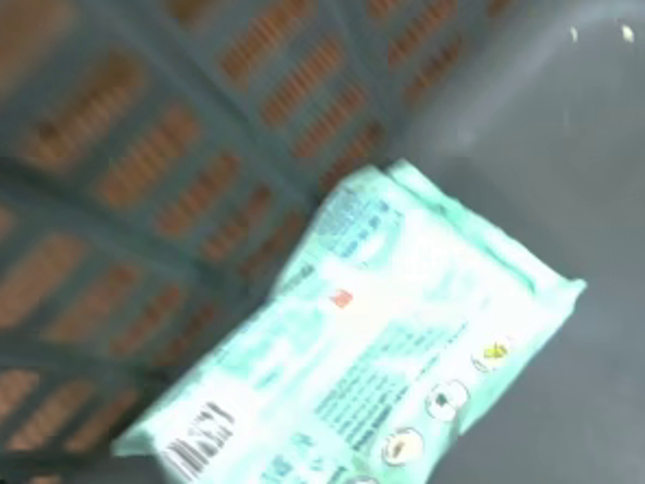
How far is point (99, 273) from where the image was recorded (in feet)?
0.578

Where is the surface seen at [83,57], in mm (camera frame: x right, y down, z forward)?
(-42, -33, 133)

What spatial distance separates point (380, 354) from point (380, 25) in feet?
0.305

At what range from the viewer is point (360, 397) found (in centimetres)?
20.9

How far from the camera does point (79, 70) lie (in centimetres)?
13.4

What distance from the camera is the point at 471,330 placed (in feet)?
0.680

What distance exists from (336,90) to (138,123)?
0.059 metres

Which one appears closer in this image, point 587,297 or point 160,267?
point 160,267

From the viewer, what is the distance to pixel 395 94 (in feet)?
0.698

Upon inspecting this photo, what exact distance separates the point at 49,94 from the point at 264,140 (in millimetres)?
62

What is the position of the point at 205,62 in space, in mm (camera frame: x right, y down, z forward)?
(-24, -38, 153)

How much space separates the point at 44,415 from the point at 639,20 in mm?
223

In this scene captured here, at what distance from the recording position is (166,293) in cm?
20.0

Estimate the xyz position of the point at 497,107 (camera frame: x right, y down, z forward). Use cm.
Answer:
(5.9, -4.5, 23.6)

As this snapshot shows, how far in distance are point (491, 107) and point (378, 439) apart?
115mm

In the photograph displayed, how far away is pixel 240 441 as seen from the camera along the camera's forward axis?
0.213m

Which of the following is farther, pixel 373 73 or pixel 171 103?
pixel 373 73

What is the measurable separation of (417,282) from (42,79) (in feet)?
0.391

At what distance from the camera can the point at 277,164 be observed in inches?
7.71

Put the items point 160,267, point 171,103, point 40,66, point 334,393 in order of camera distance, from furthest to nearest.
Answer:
1. point 334,393
2. point 160,267
3. point 171,103
4. point 40,66

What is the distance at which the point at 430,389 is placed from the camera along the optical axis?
206mm

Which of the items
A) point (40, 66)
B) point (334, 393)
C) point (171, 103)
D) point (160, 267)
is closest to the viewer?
point (40, 66)

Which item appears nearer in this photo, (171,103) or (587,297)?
(171,103)
